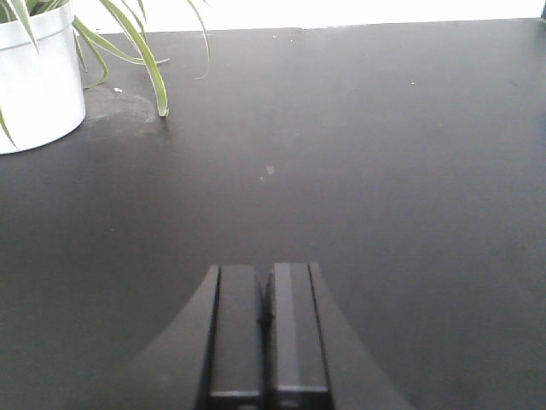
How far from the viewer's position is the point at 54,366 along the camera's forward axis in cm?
24.0

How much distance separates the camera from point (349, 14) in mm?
820

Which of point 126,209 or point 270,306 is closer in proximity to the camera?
point 270,306

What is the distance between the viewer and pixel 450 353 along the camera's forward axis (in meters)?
0.24

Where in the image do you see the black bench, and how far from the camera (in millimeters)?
(385,170), 392 millimeters

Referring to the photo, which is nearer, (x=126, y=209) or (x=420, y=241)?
(x=420, y=241)

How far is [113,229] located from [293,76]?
13.90 inches

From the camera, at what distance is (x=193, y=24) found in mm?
788

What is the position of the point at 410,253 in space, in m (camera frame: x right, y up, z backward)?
(0.106, -0.048, -0.306)

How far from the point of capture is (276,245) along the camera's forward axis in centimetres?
31.6

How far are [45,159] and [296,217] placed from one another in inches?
10.18

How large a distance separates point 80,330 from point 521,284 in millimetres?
283

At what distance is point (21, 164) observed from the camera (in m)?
0.41

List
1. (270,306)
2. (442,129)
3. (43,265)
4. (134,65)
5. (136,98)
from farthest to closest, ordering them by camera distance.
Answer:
1. (134,65)
2. (136,98)
3. (442,129)
4. (43,265)
5. (270,306)

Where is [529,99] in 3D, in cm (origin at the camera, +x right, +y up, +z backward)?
(31.4, 10.3, -50.2)

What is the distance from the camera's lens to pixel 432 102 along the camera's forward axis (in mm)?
506

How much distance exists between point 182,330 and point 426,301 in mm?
222

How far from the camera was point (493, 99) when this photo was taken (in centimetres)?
50.5
